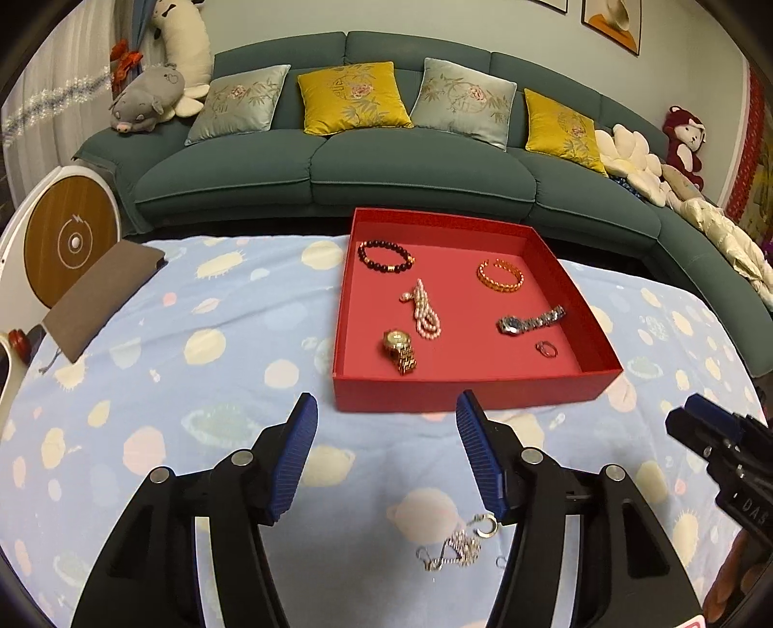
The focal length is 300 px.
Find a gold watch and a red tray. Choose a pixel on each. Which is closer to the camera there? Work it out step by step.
Gold watch: at (398, 347), depth ≈ 23.5 cm
Red tray: at (503, 380), depth ≈ 18.8 cm
Compare the depths: 18.8 < 23.5
Closer to the camera: red tray
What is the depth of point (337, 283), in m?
0.32
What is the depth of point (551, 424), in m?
0.21
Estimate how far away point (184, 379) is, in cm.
21.6
